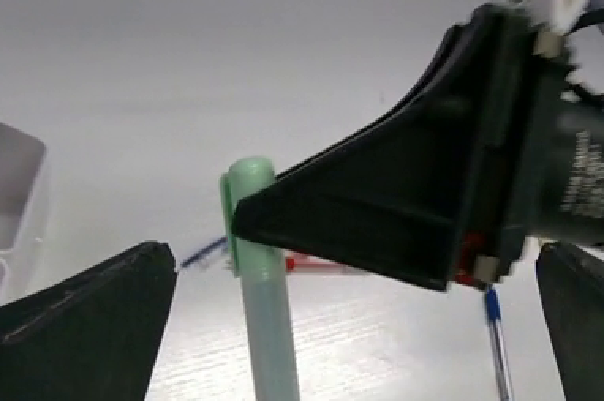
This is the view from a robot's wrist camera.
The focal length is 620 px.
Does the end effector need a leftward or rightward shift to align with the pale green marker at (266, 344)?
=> Left
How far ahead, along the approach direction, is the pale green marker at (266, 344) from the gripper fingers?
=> About 0.8 in
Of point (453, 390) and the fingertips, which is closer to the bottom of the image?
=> Point (453, 390)
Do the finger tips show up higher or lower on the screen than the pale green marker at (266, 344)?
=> Higher
